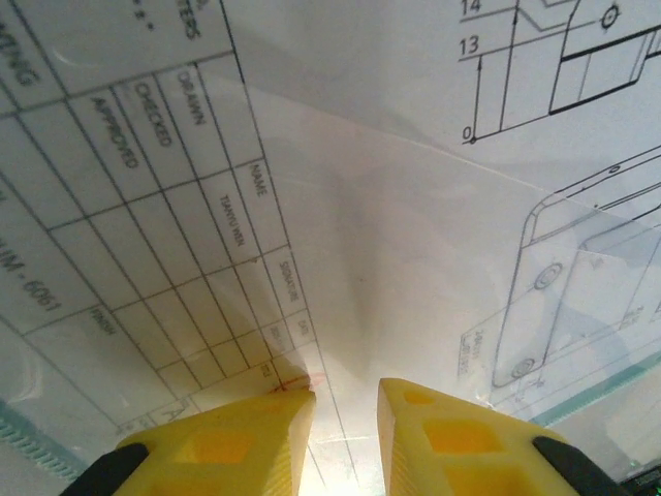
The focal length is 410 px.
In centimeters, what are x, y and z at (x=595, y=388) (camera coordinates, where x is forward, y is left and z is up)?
(18.8, -12.4, -6.6)

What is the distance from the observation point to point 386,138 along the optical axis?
76mm

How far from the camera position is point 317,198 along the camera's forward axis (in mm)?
79

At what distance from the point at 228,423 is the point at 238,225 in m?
0.04

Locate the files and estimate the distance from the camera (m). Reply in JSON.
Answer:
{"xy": [413, 258], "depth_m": 0.097}

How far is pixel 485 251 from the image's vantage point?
0.10 m

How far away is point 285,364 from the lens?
0.10 meters

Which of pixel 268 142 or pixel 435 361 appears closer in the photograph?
pixel 268 142

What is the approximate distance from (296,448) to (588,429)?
0.672 ft

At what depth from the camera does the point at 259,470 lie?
58 mm

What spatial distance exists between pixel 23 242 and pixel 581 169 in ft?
0.39

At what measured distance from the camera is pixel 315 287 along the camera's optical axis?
3.62 inches

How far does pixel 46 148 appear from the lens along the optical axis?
0.06 meters

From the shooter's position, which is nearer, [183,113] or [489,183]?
[183,113]

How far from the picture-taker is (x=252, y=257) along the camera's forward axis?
0.267ft

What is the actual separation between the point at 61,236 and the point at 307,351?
60 mm

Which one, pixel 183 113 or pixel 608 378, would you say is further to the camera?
pixel 608 378

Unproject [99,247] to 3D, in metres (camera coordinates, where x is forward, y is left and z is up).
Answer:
(0.069, 0.040, 0.000)
